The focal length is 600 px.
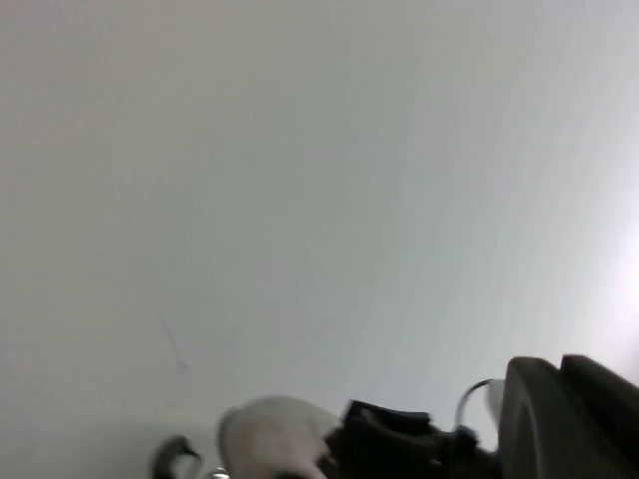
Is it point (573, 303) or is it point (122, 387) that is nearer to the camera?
point (122, 387)

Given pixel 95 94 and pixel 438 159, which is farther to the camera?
pixel 438 159

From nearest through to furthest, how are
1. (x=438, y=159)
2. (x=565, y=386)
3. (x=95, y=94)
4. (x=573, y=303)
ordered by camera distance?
(x=565, y=386)
(x=95, y=94)
(x=438, y=159)
(x=573, y=303)

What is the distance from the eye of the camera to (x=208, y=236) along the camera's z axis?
55.1 centimetres

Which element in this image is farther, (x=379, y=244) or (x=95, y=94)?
(x=379, y=244)

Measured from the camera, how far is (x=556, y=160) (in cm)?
70.4

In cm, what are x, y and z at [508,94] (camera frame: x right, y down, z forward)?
(20.3, -16.1, 63.8)

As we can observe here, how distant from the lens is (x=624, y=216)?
796mm

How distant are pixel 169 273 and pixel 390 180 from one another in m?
0.238

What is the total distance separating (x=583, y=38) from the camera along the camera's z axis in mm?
656

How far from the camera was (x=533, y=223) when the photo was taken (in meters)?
0.721

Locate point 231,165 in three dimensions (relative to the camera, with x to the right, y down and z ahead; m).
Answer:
(-0.075, -0.073, 0.534)

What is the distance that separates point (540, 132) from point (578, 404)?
0.642 meters

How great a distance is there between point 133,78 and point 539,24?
0.409 m

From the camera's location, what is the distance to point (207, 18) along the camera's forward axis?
0.483 m

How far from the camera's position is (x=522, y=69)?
0.633 m

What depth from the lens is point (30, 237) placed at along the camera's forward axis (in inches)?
19.16

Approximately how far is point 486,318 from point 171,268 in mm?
402

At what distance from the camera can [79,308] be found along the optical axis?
0.529 meters

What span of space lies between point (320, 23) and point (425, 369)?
1.397 ft

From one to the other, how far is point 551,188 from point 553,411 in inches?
26.79

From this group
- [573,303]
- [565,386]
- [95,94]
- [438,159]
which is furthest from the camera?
[573,303]

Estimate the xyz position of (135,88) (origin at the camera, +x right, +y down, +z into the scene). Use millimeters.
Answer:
(-144, -127, 484)
